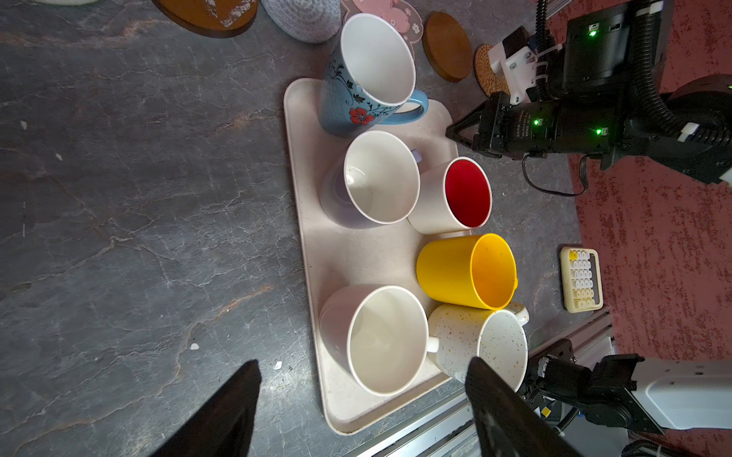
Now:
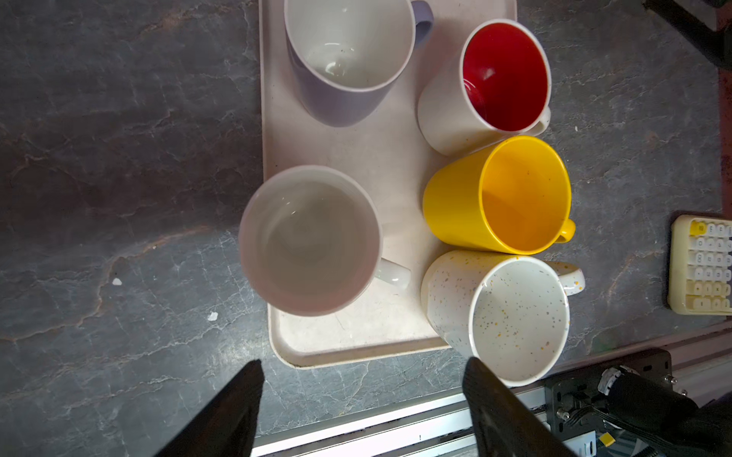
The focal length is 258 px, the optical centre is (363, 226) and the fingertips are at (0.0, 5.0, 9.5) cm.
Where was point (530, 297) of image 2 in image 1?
[499, 331]
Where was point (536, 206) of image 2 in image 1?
[496, 272]
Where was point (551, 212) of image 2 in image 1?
[506, 276]
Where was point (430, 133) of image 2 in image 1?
[417, 222]
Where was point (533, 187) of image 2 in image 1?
[492, 259]
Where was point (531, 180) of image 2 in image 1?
[490, 255]
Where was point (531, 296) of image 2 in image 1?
[500, 330]
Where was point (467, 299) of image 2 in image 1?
[473, 348]
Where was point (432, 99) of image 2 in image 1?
[420, 205]
